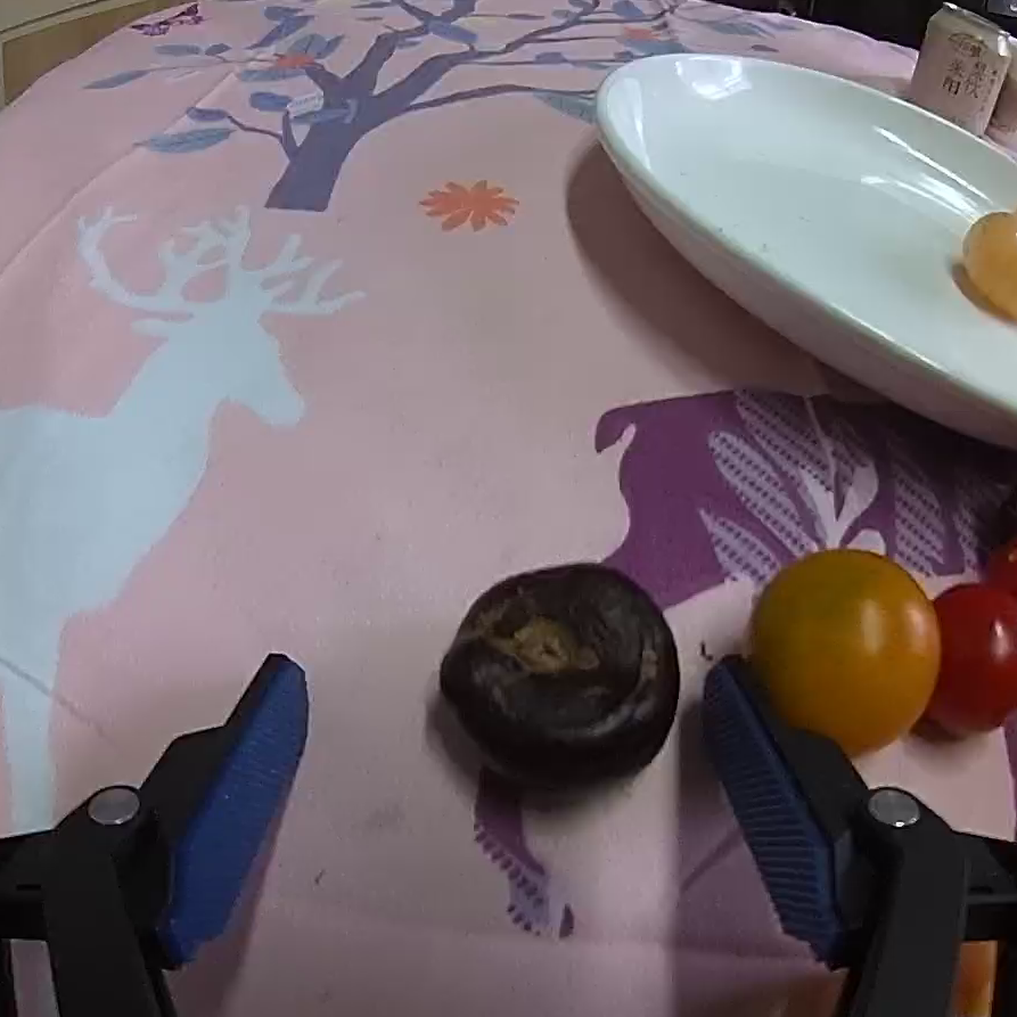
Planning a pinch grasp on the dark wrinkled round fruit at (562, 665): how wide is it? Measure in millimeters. 38 millimeters
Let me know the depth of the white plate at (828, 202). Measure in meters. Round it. 0.24 meters
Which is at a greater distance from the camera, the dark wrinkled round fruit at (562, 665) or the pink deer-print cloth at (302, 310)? the pink deer-print cloth
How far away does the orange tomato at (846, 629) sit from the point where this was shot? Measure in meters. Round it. 0.10 meters
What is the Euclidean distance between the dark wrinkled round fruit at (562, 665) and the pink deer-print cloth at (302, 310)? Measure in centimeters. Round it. 13 centimeters
